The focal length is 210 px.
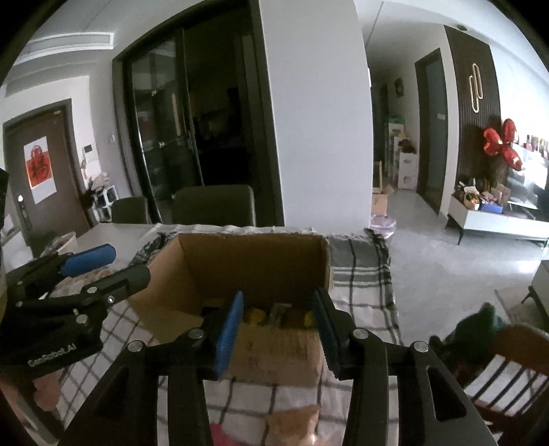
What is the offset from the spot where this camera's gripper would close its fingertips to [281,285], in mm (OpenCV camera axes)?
(4, 38, 188)

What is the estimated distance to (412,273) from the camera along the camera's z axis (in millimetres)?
1341

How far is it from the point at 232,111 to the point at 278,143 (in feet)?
1.661

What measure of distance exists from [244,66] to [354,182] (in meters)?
1.139

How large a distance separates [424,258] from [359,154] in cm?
104.7

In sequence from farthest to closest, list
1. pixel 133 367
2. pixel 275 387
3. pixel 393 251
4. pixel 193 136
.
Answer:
pixel 393 251 > pixel 193 136 > pixel 275 387 > pixel 133 367

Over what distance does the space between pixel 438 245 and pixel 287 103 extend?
175.6cm

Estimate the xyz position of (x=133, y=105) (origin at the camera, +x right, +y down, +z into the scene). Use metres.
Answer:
(-1.355, -1.227, 1.349)

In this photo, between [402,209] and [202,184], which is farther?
[402,209]

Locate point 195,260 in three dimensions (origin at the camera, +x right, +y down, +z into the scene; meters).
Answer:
(-0.137, 0.040, 0.330)

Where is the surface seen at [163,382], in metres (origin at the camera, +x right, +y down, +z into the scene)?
(-0.174, 0.222, 0.229)

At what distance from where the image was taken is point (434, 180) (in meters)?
2.197

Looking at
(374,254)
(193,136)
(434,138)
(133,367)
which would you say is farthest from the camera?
(434,138)

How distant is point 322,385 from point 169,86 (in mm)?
1988

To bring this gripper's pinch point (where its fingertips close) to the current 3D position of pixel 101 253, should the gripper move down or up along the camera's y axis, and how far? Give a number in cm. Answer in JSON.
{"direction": "up", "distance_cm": 2.2}

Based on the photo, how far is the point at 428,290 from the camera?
3.834ft

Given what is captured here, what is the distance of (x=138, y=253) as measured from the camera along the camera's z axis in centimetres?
57.4

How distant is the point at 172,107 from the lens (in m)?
1.338

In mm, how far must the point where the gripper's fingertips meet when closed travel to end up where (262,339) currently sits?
61

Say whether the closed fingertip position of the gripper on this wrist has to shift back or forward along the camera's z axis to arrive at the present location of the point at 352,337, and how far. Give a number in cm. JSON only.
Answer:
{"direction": "back", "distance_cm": 5.6}

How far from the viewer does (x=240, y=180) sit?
1617 millimetres

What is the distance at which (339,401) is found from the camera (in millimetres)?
199

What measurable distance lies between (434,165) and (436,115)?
70.0 cm

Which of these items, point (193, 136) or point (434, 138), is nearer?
point (193, 136)

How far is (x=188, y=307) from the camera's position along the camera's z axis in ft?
1.091

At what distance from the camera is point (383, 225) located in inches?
59.24
